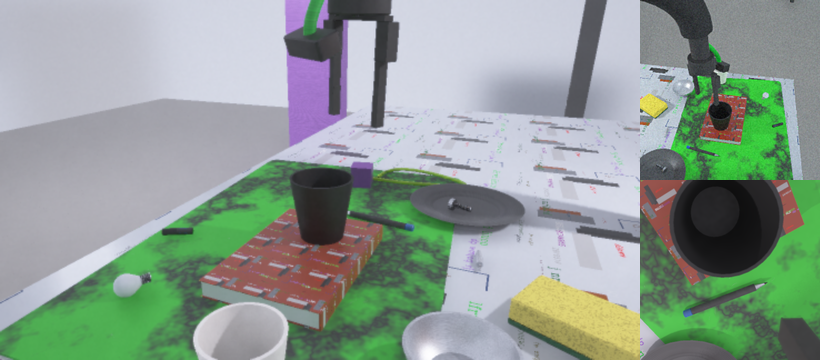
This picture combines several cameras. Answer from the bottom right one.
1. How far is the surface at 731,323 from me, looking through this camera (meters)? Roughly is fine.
Around 0.31 meters.
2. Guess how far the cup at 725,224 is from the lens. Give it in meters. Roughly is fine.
0.23 meters.
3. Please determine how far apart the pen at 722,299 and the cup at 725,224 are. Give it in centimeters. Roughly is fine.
About 10 centimeters apart.
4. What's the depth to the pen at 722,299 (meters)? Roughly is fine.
0.29 meters, roughly.
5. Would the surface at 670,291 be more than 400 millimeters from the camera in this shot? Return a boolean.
False
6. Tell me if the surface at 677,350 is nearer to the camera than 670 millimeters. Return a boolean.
True
